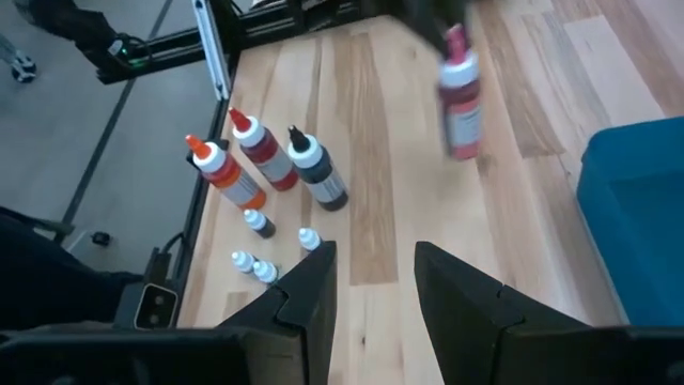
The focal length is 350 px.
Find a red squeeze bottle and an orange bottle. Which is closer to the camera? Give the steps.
Red squeeze bottle: pixel (460, 71), depth ~ 24.6 cm
Orange bottle: pixel (224, 172), depth ~ 34.2 cm
Comparison: 24.6 < 34.2
Answer: red squeeze bottle
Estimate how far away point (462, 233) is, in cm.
32.4
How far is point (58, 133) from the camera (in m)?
2.187
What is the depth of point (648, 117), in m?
0.330
